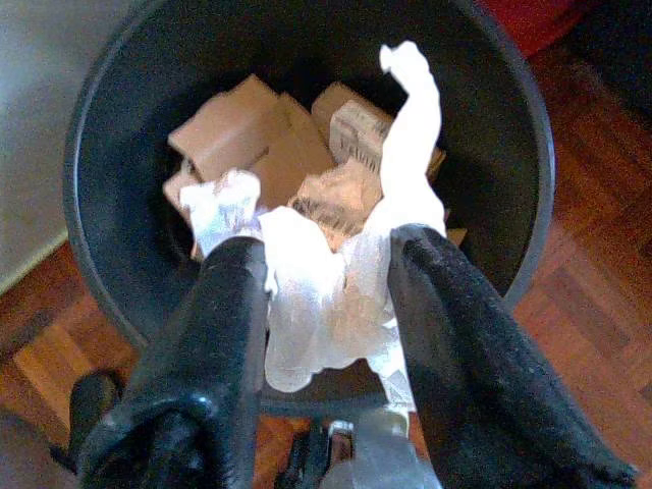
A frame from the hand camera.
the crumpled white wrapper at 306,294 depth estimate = 10.6 cm.
